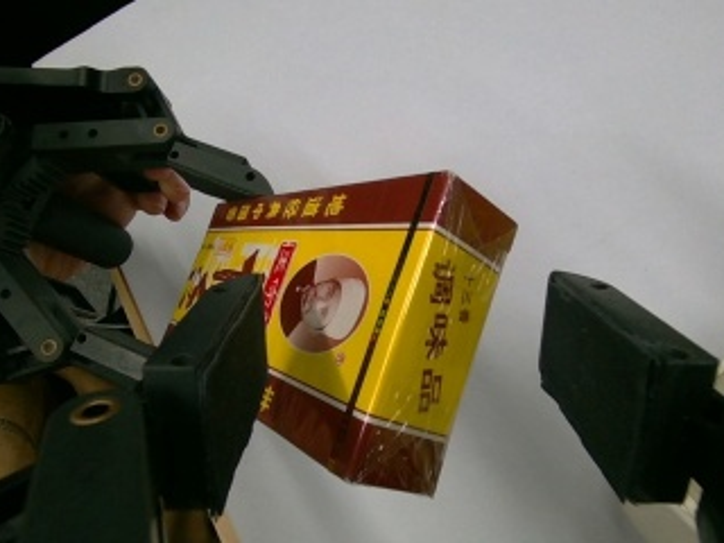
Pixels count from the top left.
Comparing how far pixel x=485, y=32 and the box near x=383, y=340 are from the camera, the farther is pixel x=485, y=32.
